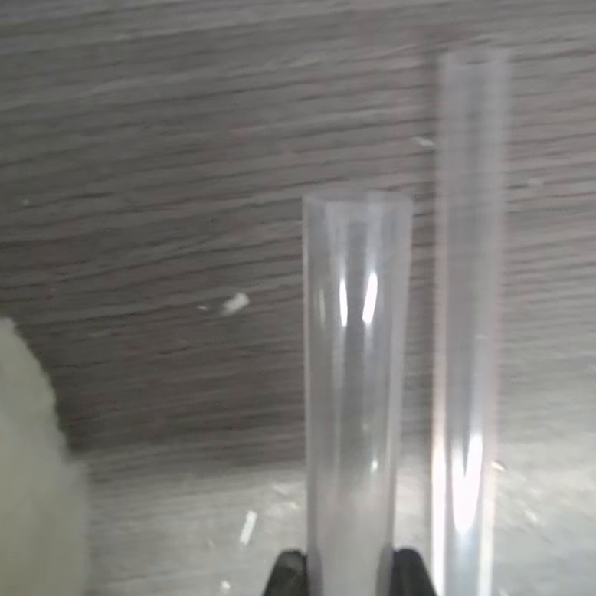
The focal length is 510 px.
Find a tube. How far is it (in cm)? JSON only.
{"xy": [476, 67], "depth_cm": 12.8}
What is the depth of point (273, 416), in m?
0.134
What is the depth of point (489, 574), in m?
0.141
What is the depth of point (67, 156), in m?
0.126
